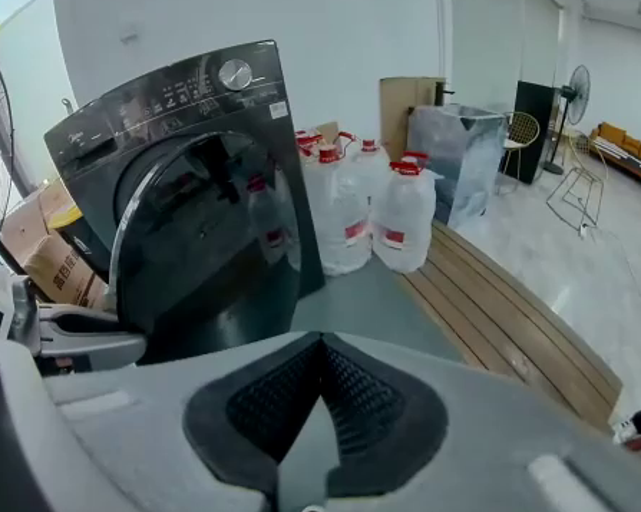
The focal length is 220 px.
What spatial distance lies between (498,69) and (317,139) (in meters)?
2.485

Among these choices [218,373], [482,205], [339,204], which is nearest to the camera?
[218,373]

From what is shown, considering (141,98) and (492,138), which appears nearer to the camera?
(141,98)

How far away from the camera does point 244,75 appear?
33.1cm

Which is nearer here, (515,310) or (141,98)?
(141,98)

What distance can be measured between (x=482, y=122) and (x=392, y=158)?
0.681 meters

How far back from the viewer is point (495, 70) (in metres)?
1.385

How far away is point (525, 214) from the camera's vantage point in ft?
4.778

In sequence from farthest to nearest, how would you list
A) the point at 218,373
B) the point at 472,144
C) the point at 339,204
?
the point at 472,144 > the point at 339,204 > the point at 218,373

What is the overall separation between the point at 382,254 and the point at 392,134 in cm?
94.8

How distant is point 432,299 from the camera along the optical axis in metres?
0.893

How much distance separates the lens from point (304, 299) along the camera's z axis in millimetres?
877

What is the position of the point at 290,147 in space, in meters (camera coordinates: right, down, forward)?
(-0.076, -0.266, 0.486)

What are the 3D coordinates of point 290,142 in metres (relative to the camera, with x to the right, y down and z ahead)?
(-0.075, -0.274, 0.479)

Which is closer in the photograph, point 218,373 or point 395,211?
point 218,373

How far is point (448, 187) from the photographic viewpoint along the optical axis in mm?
1233

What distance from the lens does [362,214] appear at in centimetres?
77.3

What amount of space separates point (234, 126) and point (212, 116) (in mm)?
51

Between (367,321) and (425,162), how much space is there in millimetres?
667

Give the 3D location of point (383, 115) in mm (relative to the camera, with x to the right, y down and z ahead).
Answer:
(429, -938, 1236)

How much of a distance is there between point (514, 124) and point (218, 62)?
267.3 centimetres

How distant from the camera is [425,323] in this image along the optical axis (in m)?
0.734

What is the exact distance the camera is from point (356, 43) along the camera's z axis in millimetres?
886
